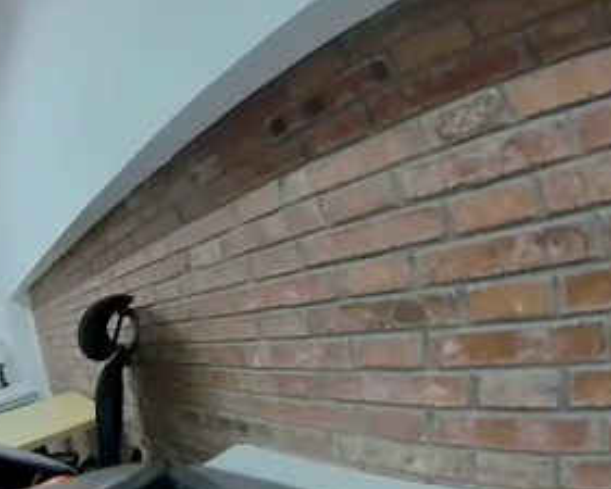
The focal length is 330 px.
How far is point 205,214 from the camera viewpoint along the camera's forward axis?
27.72 inches

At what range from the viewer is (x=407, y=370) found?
1.600 ft

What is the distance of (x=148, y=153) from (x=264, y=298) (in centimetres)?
38.3

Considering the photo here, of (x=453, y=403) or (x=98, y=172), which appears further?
(x=98, y=172)

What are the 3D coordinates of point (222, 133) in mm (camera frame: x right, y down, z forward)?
(-157, -231, 662)

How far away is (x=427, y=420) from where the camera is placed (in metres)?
0.467

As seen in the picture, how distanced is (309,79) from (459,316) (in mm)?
424

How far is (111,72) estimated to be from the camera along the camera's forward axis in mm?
640

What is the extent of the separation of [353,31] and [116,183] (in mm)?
587

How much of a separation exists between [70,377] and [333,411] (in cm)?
153.5

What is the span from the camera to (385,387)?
504 mm

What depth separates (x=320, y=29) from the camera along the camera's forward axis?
1.470 ft

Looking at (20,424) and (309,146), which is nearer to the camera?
(309,146)

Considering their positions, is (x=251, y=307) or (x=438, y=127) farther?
(x=251, y=307)

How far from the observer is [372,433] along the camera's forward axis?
510 mm

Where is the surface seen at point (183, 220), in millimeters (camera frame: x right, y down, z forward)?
(-280, -63, 744)

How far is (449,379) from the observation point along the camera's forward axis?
455mm

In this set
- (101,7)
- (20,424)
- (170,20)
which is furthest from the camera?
(20,424)

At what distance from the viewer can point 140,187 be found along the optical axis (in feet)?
2.723

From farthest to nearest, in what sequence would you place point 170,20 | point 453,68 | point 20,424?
point 20,424 > point 170,20 > point 453,68

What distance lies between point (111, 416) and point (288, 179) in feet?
1.984

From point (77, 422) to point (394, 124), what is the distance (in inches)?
51.85

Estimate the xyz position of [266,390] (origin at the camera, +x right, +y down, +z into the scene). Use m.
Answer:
(-0.067, 0.293, 0.628)
